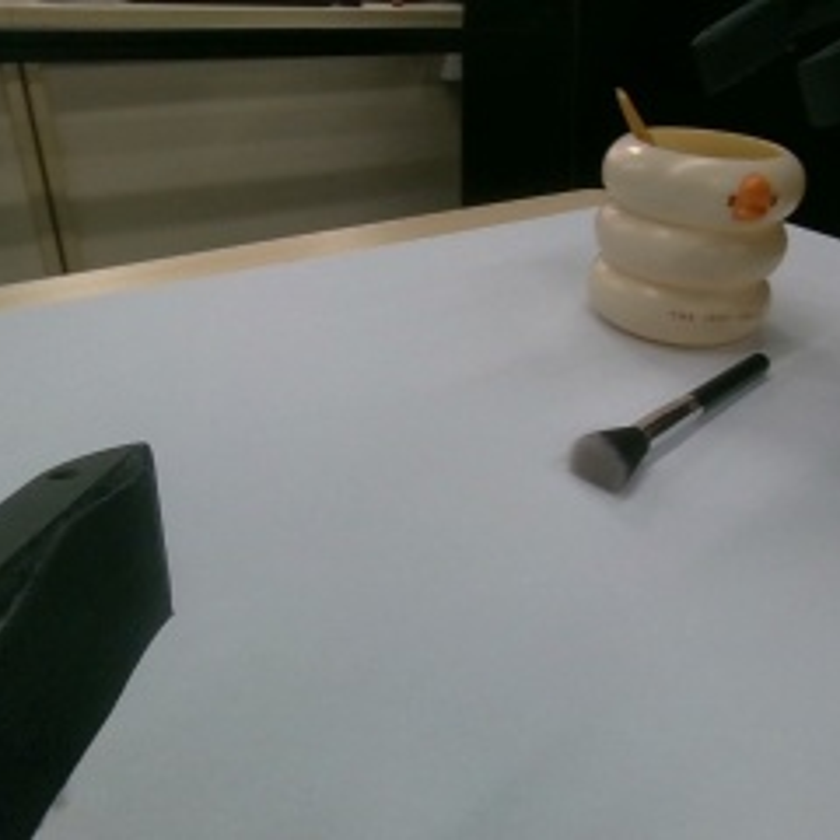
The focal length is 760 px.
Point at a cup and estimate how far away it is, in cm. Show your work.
Pixel: (701, 183)
Opposite edges: (595, 225), (786, 249)
Size in pixels = sqrt((786 - 595)**2 + (249 - 225)**2) = 193 px
True size ~ 9.8 cm
Depth = focal length * true size / size in pixels = 760 * 9.8 / 193 = 38.6 cm
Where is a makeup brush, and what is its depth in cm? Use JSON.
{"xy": [610, 449], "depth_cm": 28.8}
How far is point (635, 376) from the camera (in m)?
0.376
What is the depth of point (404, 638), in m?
0.224
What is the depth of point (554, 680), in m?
0.214
